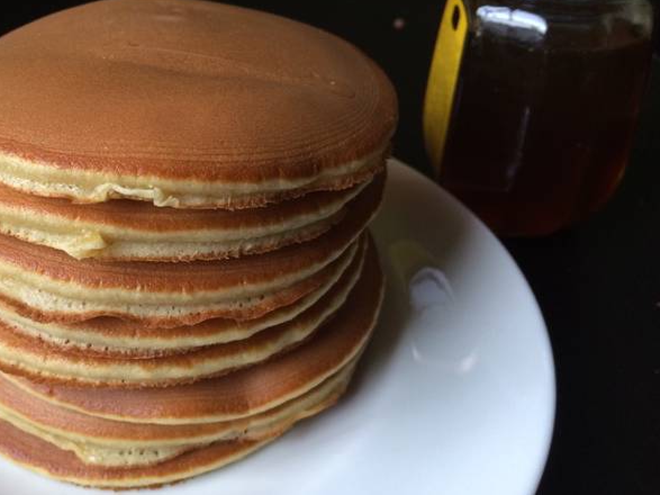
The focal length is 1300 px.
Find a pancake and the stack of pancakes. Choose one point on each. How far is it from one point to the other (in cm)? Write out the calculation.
Pancake: pixel (166, 107), depth ≈ 31.0 cm
Stack of pancakes: pixel (152, 233), depth ≈ 29.8 cm
Offset in the image plane ≈ 3.0 cm
Depth offset = 31.0 − 29.8 = 1.2 cm
Total distance = √(offset in the image plane² + depth offset²) = √(3.0² + 1.2²) = 3.2 cm
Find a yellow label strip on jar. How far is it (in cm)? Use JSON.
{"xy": [443, 77], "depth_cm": 42.7}
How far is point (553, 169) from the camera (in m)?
0.418
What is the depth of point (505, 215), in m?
0.436
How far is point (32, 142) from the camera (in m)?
0.298
